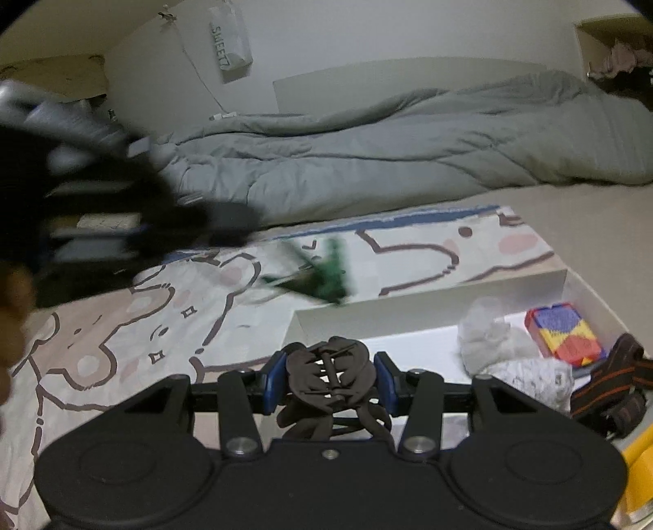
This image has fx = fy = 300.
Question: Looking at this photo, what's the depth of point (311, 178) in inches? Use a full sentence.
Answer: Looking through the camera, point (311, 178) is about 27.1 inches away.

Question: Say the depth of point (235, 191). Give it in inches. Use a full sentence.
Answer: The distance from the camera to point (235, 191) comes out to 27.5 inches.

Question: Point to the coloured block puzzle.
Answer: (565, 334)

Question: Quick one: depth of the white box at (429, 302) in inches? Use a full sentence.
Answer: The camera depth at the white box at (429, 302) is 11.8 inches.

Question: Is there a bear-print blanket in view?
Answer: Yes

